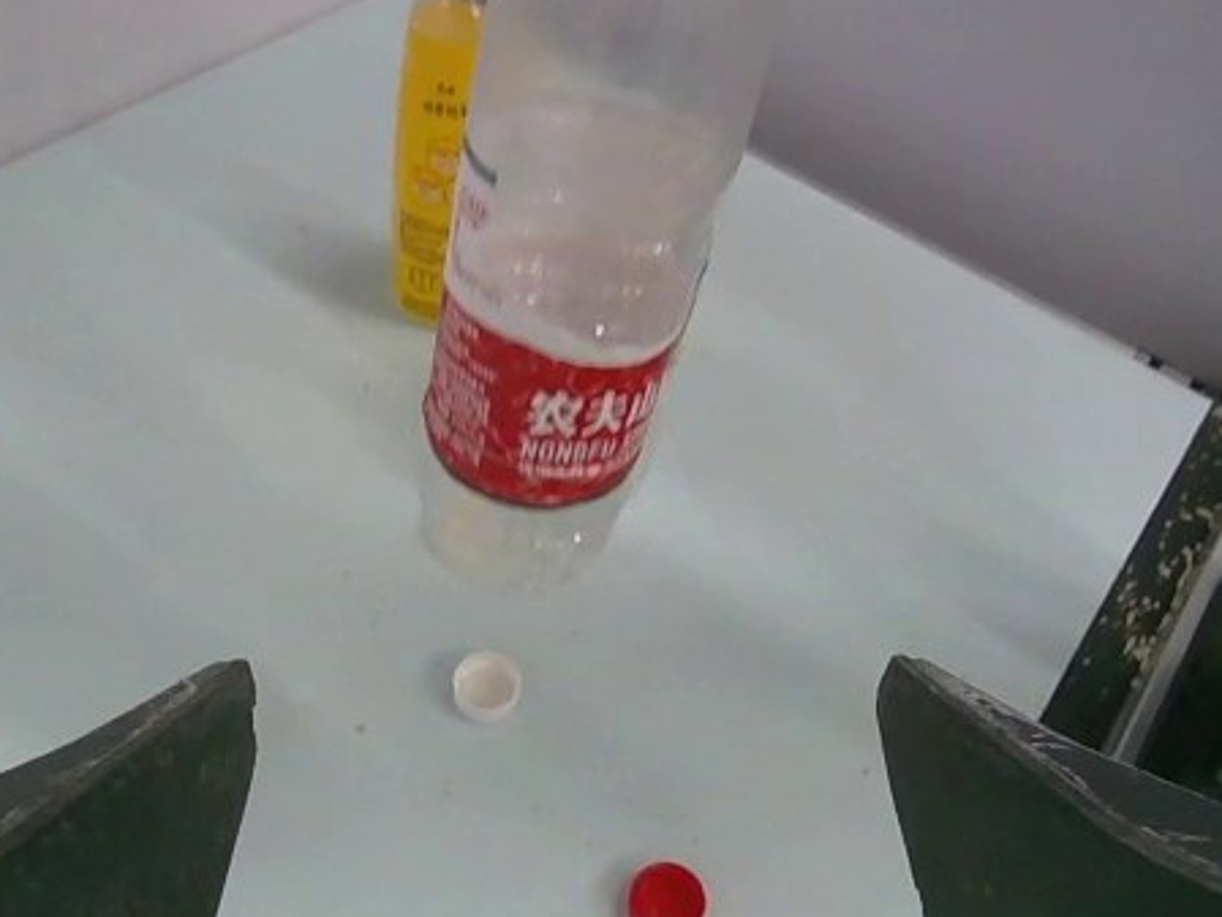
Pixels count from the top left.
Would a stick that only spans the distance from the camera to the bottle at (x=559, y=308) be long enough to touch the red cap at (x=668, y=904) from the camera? no
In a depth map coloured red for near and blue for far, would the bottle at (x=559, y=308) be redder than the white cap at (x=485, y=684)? yes
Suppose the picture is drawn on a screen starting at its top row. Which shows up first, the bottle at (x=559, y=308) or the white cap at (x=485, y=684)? the bottle
